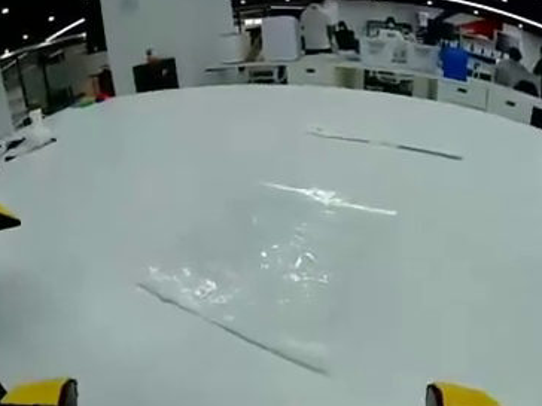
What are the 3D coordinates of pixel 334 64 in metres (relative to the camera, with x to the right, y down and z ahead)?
(0.479, -1.035, 2.155)

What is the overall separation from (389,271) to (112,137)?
2.244 feet

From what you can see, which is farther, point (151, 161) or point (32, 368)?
point (151, 161)

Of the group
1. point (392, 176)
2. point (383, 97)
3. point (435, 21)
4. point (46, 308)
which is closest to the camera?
point (46, 308)

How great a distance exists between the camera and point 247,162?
465mm

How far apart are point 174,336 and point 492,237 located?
32.8 cm

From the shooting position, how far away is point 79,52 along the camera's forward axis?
4.122m

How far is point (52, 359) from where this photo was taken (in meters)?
0.170

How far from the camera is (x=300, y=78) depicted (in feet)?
7.414

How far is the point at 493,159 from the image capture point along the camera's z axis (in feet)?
1.596

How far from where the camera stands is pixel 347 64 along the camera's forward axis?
218.1 cm

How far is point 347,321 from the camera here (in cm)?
20.6

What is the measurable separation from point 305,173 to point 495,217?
258 mm

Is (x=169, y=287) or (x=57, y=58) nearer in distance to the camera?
(x=169, y=287)

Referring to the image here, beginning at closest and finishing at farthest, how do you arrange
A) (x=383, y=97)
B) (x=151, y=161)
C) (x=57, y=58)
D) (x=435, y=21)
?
1. (x=151, y=161)
2. (x=383, y=97)
3. (x=57, y=58)
4. (x=435, y=21)

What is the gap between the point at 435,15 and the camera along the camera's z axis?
459.0 cm

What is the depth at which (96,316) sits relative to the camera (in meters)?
0.211

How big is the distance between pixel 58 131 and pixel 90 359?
99.6cm

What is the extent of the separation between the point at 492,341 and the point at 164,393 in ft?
0.760

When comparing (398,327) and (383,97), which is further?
(383,97)

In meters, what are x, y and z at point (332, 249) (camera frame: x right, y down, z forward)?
(0.056, 0.041, 0.279)

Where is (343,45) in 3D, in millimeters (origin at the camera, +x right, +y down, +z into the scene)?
(1089, -2347, 4166)

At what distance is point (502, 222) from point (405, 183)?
0.140m
